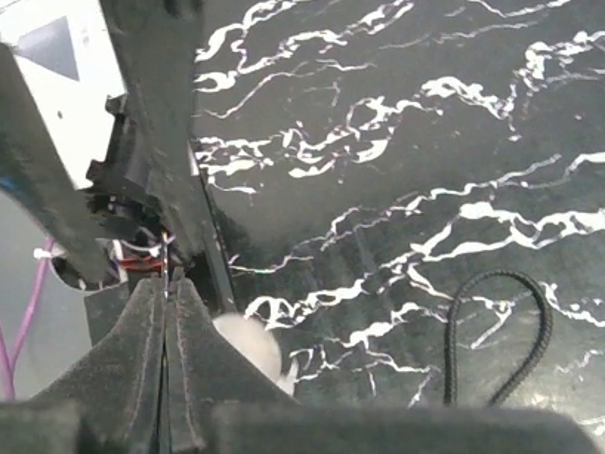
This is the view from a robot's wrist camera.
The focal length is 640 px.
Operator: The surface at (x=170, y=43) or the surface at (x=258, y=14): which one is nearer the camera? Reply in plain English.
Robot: Comparing the surface at (x=170, y=43) and the surface at (x=258, y=14), the smaller distance from the camera belongs to the surface at (x=170, y=43).
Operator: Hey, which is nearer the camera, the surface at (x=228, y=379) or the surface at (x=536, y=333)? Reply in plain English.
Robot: Between the surface at (x=536, y=333) and the surface at (x=228, y=379), the nearer to the camera turns out to be the surface at (x=228, y=379).
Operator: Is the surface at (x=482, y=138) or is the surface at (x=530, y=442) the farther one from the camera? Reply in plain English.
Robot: When the surface at (x=482, y=138) and the surface at (x=530, y=442) are compared by camera distance, the farther is the surface at (x=482, y=138).
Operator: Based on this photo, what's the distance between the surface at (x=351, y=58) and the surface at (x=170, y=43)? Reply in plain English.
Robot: Going straight from the surface at (x=351, y=58) to the surface at (x=170, y=43) covers 45.5 cm.
